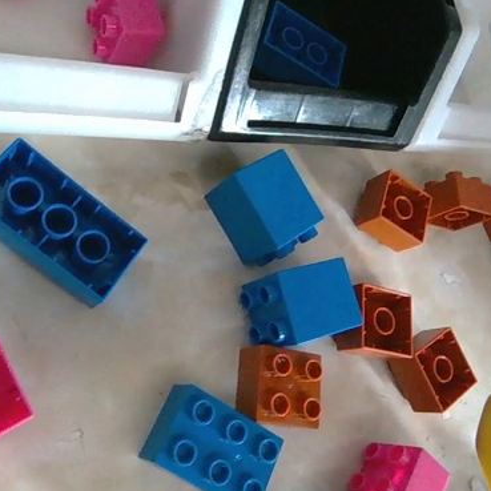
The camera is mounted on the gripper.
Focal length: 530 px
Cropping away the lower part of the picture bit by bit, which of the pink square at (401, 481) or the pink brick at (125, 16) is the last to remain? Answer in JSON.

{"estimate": "the pink brick"}

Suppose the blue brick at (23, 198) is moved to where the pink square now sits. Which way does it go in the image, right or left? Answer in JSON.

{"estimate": "right"}

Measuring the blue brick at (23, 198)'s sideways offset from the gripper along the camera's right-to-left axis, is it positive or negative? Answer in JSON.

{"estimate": "positive"}

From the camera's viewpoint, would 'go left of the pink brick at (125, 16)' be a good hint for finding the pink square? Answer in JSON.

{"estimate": "no"}

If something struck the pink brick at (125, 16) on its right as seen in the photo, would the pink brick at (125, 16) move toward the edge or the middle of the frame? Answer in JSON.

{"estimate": "the edge"}

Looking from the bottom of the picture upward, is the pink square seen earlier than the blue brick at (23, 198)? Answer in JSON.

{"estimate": "yes"}

